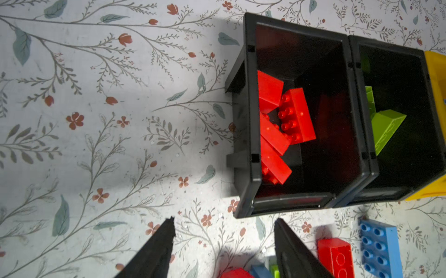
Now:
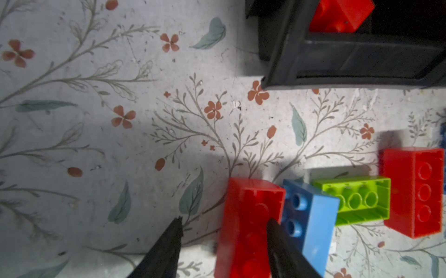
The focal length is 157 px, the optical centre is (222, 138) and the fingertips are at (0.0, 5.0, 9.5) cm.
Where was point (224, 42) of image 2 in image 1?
[214, 178]
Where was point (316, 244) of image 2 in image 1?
out of view
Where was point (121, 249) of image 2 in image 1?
out of view
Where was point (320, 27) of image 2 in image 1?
[264, 181]
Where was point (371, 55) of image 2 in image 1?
[289, 202]
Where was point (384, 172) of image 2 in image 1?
[319, 257]
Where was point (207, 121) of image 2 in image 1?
[202, 228]
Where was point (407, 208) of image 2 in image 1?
out of view
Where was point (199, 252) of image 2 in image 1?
out of view
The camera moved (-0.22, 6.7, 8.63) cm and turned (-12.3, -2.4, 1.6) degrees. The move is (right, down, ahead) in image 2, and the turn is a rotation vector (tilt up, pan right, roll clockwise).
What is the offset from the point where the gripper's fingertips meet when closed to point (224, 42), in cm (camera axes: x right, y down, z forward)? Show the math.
Same point in image 1: (214, 178)
Lens distortion: small, but non-square pixels can throw off triangulation
Estimated depth ≈ 10.9 cm
Right of the camera ≈ 0.1 cm
Down from the camera ≈ -6.3 cm
From the fingertips = (right, down, depth) - fingertips = (0.1, -6.3, 10.9) - (0.0, 5.0, 9.5) = (0.1, -11.3, 1.4) cm
Between the fingers? no
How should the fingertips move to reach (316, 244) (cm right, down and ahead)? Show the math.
Same point in image 1: out of view, so can't triangulate
Estimated depth ≈ 9.4 cm
Right of the camera ≈ 5.6 cm
Down from the camera ≈ 6.0 cm
From the fingertips = (right, down, depth) - fingertips = (5.6, 6.0, 9.4) - (0.0, 5.0, 9.5) = (5.6, 1.0, -0.1) cm
Between the fingers? no
